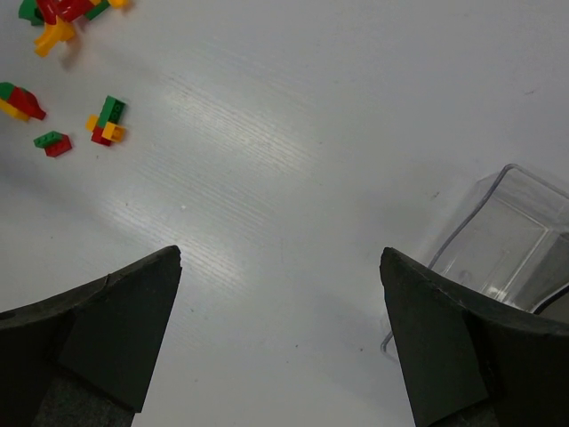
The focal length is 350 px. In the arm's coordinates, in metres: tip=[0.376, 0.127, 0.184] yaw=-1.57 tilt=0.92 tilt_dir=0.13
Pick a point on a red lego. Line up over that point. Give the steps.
Red lego: at (22, 100)
Going straight down, the gripper lands at: (319, 238)
Offset right in the image ≈ -0.301 m
Offset up in the image ≈ 0.138 m
Image right, in the arm's axes = (cos(yaw), sin(yaw)) = (cos(-1.57), sin(-1.57)) = (0.001, -1.000)
Image up, in the arm's axes = (-sin(yaw), cos(yaw)) = (1.000, 0.001)
Move = offset right × image right + offset up × image up = -0.301 × (0.001, -1.000) + 0.138 × (1.000, 0.001) = (0.138, 0.301) m
Goal = tip + move = (0.376, 0.127) + (0.138, 0.301) = (0.514, 0.428) m
Length of the move = √(0.138² + 0.301²) = 0.331 m
Lined up before moving (within 0.02 m)? 0.331 ≥ 0.02, so no
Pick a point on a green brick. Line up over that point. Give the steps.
Green brick: at (54, 137)
Going straight down, the gripper lands at: (319, 238)
Offset right in the image ≈ -0.261 m
Offset up in the image ≈ 0.098 m
Image right, in the arm's axes = (cos(yaw), sin(yaw)) = (cos(-1.57), sin(-1.57)) = (0.001, -1.000)
Image up, in the arm's axes = (-sin(yaw), cos(yaw)) = (1.000, 0.001)
Move = offset right × image right + offset up × image up = -0.261 × (0.001, -1.000) + 0.098 × (1.000, 0.001) = (0.098, 0.261) m
Goal = tip + move = (0.376, 0.127) + (0.098, 0.261) = (0.474, 0.388) m
Length of the move = √(0.098² + 0.261²) = 0.279 m
Lined up before moving (within 0.02 m)? 0.279 ≥ 0.02, so no
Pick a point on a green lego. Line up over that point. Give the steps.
Green lego: at (95, 13)
Going straight down, the gripper lands at: (319, 238)
Offset right in the image ≈ -0.228 m
Offset up in the image ≈ 0.227 m
Image right, in the arm's axes = (cos(yaw), sin(yaw)) = (cos(-1.57), sin(-1.57)) = (0.001, -1.000)
Image up, in the arm's axes = (-sin(yaw), cos(yaw)) = (1.000, 0.001)
Move = offset right × image right + offset up × image up = -0.228 × (0.001, -1.000) + 0.227 × (1.000, 0.001) = (0.227, 0.228) m
Goal = tip + move = (0.376, 0.127) + (0.227, 0.228) = (0.603, 0.355) m
Length of the move = √(0.227² + 0.228²) = 0.322 m
Lined up before moving (within 0.02 m)? 0.322 ≥ 0.02, so no
